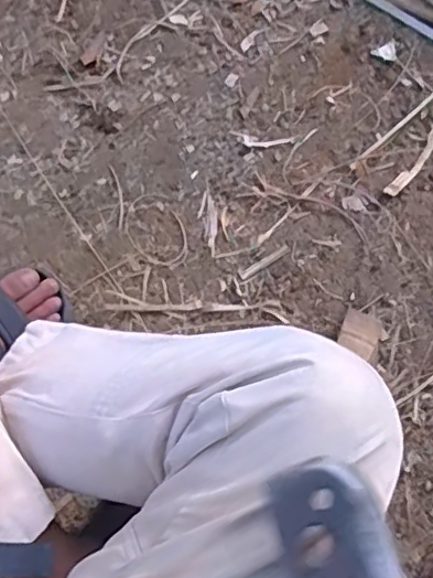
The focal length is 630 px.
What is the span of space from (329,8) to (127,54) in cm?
29.3

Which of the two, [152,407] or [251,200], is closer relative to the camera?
[152,407]

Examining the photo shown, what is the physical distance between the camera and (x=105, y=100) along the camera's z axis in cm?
83.4

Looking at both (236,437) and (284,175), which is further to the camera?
(284,175)

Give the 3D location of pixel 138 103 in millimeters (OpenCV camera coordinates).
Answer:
(-100, -239, 830)

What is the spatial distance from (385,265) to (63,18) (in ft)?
1.81

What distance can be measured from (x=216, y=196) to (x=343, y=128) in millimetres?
197

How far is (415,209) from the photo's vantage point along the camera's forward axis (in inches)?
30.77

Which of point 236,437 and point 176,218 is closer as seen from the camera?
point 236,437

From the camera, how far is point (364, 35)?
884 mm

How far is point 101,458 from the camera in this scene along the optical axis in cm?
44.2

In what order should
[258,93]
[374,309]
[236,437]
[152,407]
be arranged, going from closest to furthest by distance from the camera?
[236,437], [152,407], [374,309], [258,93]

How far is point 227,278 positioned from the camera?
748 mm

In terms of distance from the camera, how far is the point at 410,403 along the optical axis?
69.0 cm

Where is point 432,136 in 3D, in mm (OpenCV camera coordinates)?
(284, -200, 826)

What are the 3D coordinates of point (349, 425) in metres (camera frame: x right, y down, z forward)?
(0.077, 0.078, 0.355)

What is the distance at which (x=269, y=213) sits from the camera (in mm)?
777

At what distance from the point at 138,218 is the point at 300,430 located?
0.47 metres

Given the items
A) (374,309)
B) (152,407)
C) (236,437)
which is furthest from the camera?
(374,309)

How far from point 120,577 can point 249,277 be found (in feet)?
1.42

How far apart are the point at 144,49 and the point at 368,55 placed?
1.001ft

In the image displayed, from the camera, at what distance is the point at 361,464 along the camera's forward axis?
0.36 metres

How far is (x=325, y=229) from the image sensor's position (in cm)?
76.9
